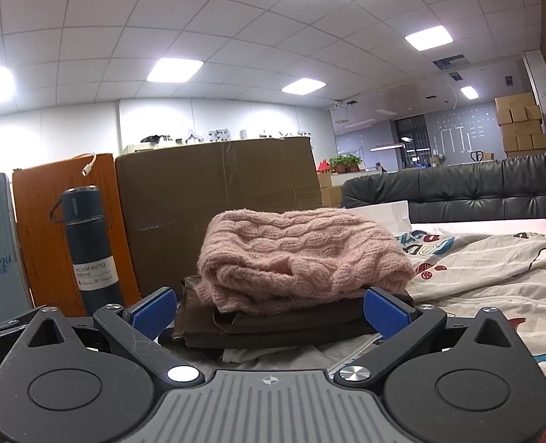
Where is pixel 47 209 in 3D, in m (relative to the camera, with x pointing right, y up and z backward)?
(-0.346, 0.018, -0.351)

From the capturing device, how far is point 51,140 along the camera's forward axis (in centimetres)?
285.7

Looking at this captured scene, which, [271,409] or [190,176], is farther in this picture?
[190,176]

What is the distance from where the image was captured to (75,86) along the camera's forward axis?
2.630m

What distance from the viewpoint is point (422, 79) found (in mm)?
4232

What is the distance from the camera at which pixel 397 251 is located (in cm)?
27.1

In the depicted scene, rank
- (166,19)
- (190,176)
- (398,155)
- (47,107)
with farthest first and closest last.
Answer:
(398,155), (47,107), (166,19), (190,176)

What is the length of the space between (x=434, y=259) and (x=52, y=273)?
60.5cm

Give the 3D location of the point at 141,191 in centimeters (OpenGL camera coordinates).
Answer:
(-22.6, 5.2, -46.4)

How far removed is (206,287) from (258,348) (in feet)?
0.252

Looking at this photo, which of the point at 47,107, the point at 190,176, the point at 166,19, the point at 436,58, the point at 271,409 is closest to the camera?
the point at 271,409

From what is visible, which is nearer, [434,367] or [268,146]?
[434,367]

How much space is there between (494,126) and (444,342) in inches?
269.05

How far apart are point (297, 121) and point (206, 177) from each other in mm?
5162

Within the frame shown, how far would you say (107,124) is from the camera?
3.345m

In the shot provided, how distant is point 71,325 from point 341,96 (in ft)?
18.880

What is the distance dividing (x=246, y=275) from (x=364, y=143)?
608.2cm

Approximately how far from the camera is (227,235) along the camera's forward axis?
28.8 cm

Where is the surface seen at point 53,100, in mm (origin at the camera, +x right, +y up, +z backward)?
(-2812, 1550, -2716)

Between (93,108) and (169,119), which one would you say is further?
(169,119)

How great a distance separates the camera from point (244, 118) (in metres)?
4.630

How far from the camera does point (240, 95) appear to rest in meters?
4.426

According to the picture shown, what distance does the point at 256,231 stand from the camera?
12.55 inches
